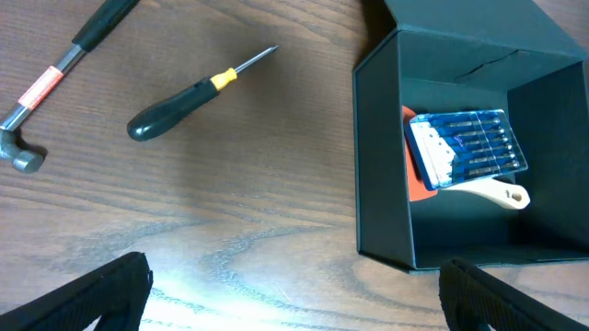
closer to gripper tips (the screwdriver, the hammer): the screwdriver
